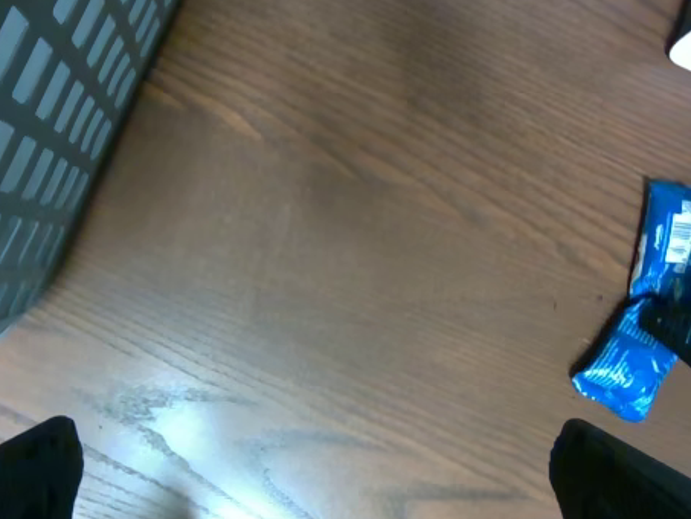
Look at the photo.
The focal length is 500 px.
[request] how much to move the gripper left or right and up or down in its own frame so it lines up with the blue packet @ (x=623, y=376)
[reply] Right by 23.2 centimeters / down by 15.9 centimeters
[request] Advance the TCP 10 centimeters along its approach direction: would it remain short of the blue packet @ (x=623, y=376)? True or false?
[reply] True
